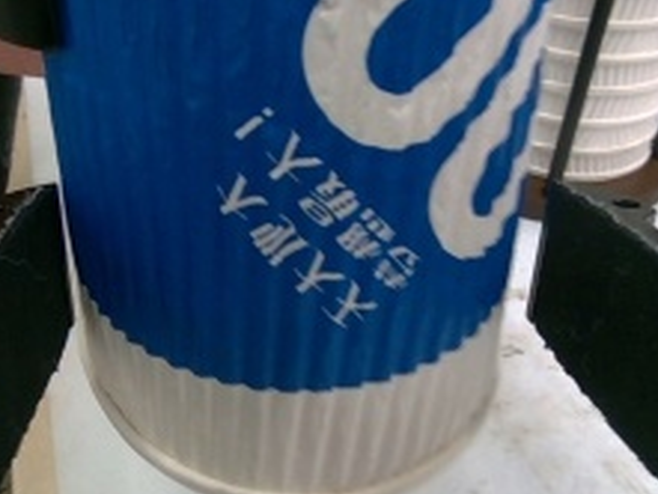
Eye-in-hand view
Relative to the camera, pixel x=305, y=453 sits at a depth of 3.7 in.
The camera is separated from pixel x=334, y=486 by 3.8 in.
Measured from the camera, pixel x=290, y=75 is 2.8 in away.
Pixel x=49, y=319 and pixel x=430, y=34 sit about 2.7 in from each other.
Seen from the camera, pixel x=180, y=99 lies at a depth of 2.9 in.
